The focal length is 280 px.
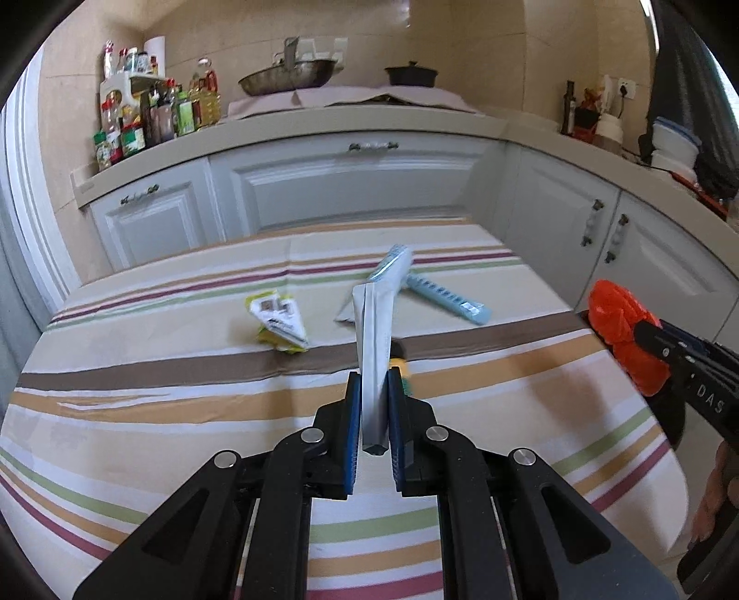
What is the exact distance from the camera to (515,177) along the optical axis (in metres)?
0.689

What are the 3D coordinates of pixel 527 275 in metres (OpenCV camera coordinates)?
(0.187, -0.042, 0.308)

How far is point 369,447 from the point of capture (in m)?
0.103

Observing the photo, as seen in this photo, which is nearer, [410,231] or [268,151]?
[410,231]

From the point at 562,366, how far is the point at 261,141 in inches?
26.60

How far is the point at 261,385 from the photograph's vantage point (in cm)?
19.4

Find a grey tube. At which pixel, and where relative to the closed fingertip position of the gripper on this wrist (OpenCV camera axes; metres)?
(374, 351), offset (0.001, -0.017, -0.009)

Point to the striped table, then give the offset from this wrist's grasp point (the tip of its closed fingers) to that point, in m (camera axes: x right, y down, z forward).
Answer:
(139, 369), offset (-0.220, 0.022, 0.064)

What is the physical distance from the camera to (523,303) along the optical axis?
0.881 feet

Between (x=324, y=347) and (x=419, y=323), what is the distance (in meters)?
0.085

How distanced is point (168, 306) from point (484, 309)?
0.342 m

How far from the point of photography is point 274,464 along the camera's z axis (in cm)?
6.2

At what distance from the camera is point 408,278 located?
0.912 ft

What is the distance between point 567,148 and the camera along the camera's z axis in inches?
18.10

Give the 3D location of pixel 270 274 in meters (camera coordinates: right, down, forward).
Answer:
(-0.118, -0.041, 0.309)

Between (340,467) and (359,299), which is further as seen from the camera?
(359,299)

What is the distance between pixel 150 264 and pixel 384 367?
442 millimetres

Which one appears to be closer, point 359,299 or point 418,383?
point 359,299

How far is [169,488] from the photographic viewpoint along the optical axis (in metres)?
0.122
